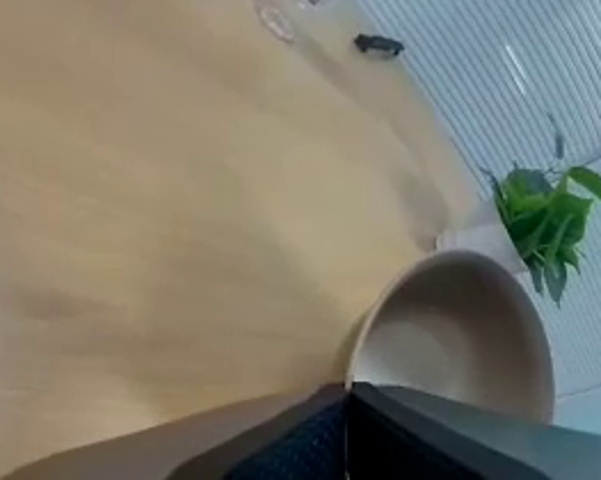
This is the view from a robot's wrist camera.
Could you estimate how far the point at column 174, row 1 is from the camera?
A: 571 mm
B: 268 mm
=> B
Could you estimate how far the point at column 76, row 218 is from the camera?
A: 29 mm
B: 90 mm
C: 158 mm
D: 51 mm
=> C
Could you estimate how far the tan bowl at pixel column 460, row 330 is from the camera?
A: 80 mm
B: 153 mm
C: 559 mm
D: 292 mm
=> B
